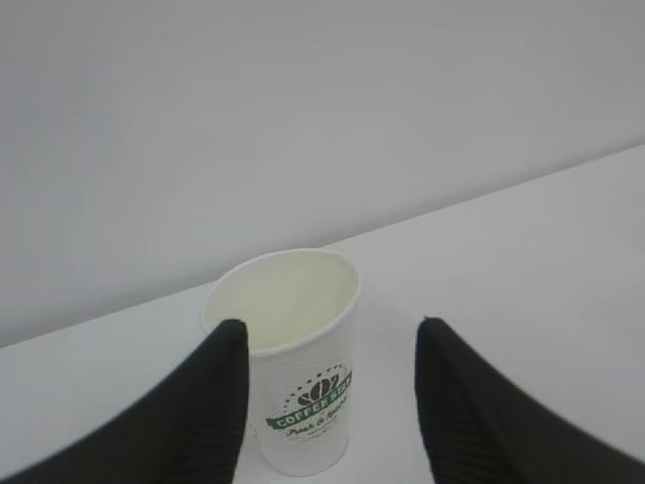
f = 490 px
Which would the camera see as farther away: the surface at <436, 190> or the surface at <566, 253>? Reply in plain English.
Probably the surface at <436, 190>.

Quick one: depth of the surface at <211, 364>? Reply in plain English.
9.4 cm, roughly.

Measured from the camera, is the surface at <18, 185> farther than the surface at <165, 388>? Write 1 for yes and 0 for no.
1

